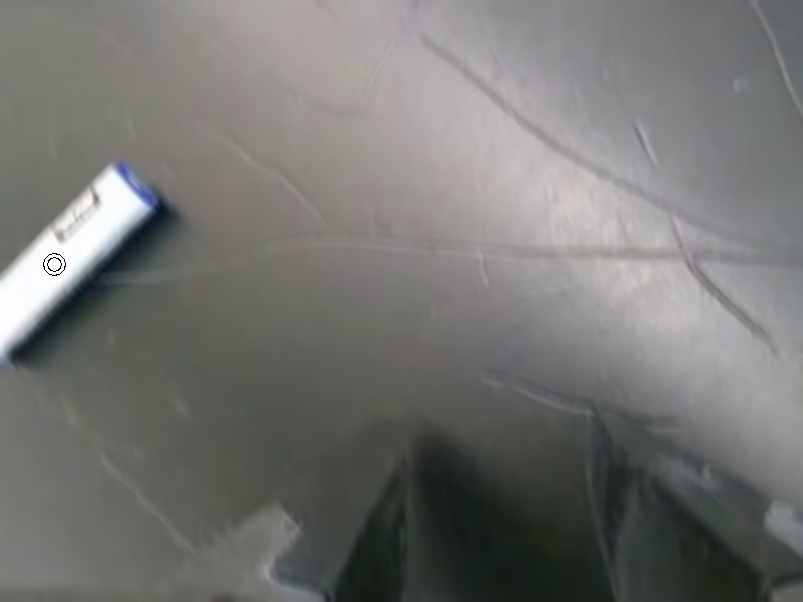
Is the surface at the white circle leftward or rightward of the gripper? Left
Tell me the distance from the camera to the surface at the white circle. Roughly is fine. 13 cm
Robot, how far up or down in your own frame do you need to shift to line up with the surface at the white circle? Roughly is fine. Up: 2 cm
